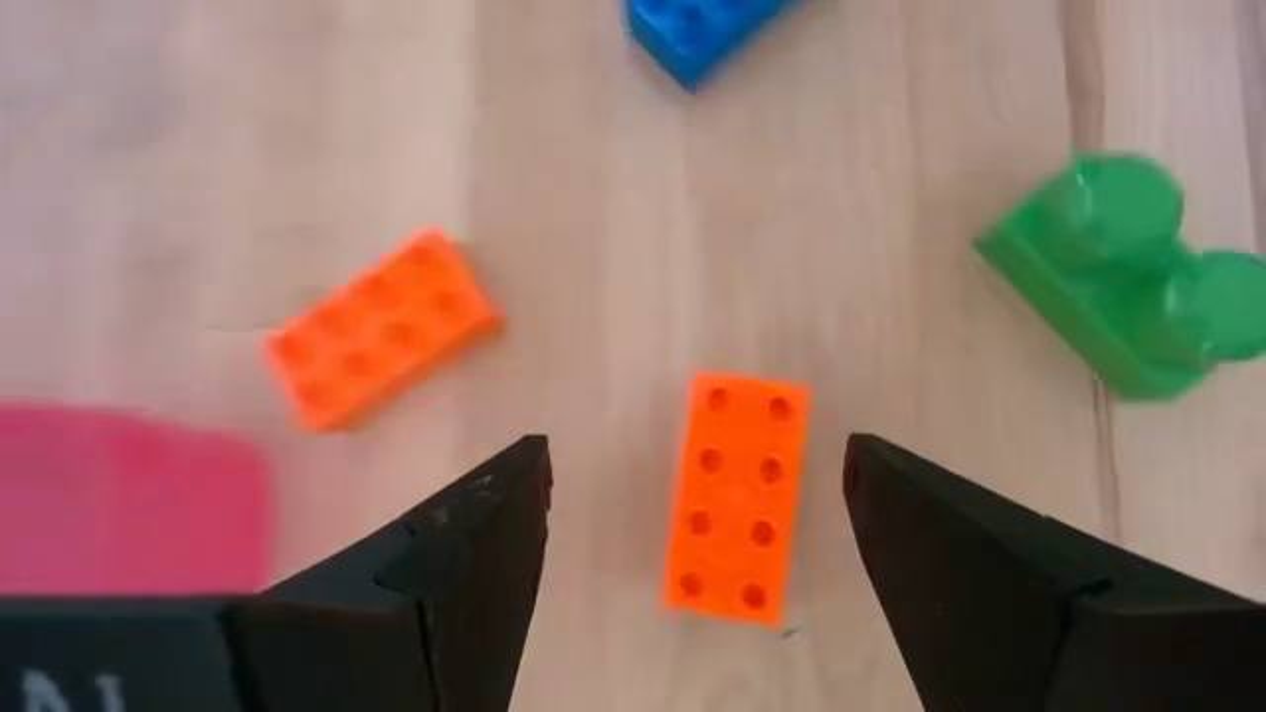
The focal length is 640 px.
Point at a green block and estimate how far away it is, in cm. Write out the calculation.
Location: (1118, 279)
Edges: (1050, 180), (1224, 362)
Size in pixels = sqrt((1224 - 1050)^2 + (362 - 180)^2) = 252 px
True size ≈ 5.9 cm
Depth = focal length * true size / size in pixels = 640 * 5.9 / 252 = 15.0 cm
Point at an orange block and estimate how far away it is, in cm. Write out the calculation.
Location: (736, 497)
Edges: (718, 617), (751, 376)
Size in pixels = sqrt((751 - 718)^2 + (617 - 376)^2) = 243 px
True size ≈ 6.3 cm
Depth = focal length * true size / size in pixels = 640 * 6.3 / 243 = 16.6 cm
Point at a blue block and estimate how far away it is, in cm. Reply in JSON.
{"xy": [693, 30], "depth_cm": 18.7}
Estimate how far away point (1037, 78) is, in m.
0.192
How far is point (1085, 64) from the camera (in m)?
0.191
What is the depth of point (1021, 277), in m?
0.179
